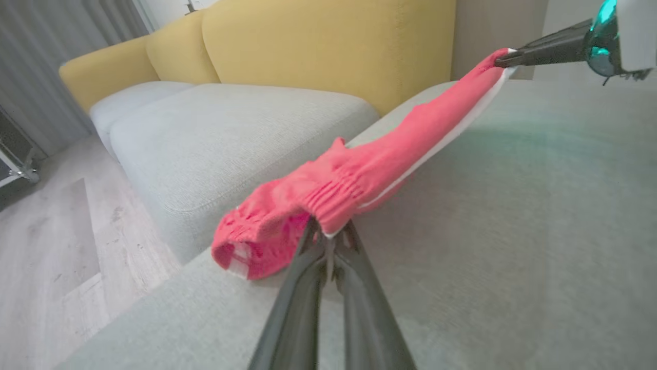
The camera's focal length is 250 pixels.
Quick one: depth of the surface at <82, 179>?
about 1567 mm

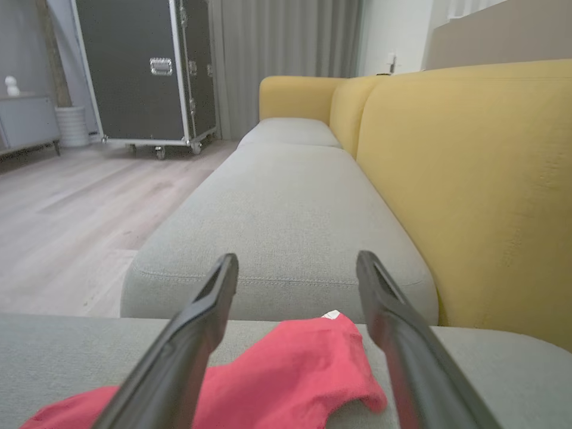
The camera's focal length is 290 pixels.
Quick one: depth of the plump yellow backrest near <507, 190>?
about 402 mm

